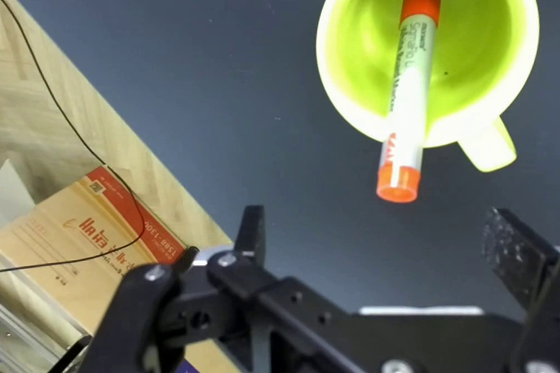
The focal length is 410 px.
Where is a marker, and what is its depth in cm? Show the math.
Pixel: (402, 146)
Edge pixels: (392, 85), (427, 89)
Apparent span = √((427 - 392)² + (89 - 85)²) = 35 px
True span ≈ 1.5 cm
Distance from the camera = focal length · true span / apparent span = 410 · 1.5 / 35 = 17.6 cm
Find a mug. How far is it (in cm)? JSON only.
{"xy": [486, 41], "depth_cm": 22.7}
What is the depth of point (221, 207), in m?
0.360
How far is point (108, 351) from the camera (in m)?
0.081
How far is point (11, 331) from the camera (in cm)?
237.0
